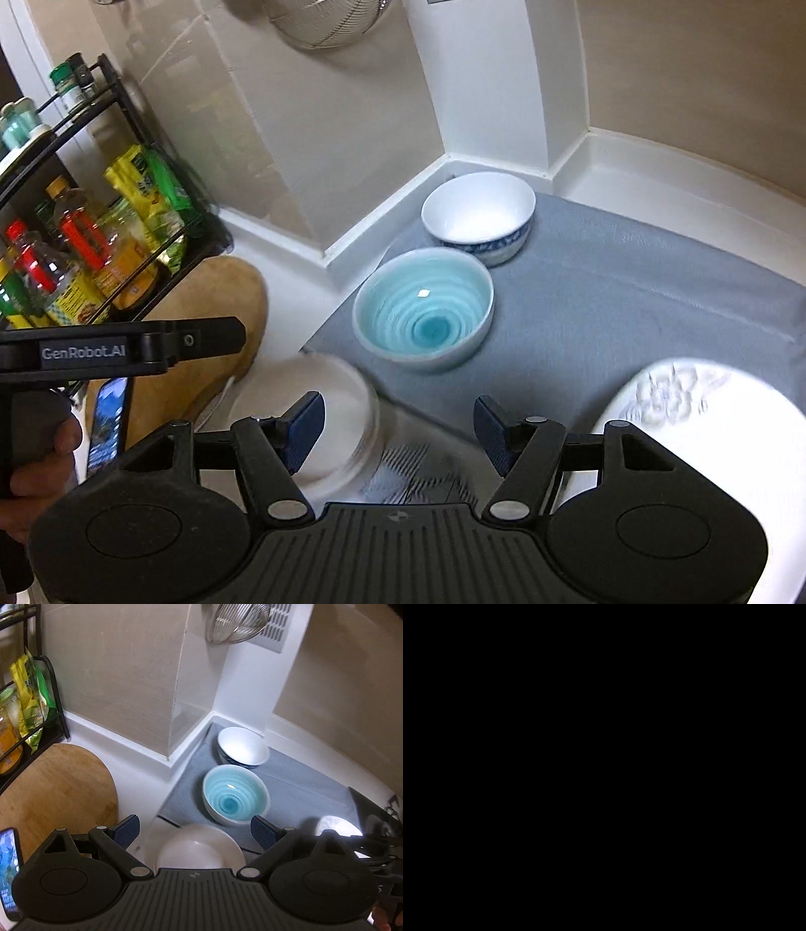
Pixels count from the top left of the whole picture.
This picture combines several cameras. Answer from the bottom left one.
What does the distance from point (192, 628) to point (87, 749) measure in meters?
0.348

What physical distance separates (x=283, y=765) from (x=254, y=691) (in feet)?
0.658

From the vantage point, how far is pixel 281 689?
0.364 m

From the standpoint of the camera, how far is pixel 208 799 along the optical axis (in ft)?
1.049

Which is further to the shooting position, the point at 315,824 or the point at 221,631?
the point at 315,824

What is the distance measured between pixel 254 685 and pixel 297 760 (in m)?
0.240

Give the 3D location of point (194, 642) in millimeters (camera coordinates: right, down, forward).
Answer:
(-5, -173, 204)

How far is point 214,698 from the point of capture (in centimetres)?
44.4

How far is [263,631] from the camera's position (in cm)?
28.9

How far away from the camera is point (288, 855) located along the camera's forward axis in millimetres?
70

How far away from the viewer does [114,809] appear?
0.288 metres

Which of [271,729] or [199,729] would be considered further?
[271,729]

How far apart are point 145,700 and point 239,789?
238mm

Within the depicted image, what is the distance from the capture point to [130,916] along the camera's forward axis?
3.7cm

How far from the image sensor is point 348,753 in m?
0.495

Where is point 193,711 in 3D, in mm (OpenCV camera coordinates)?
(-9, -117, 345)

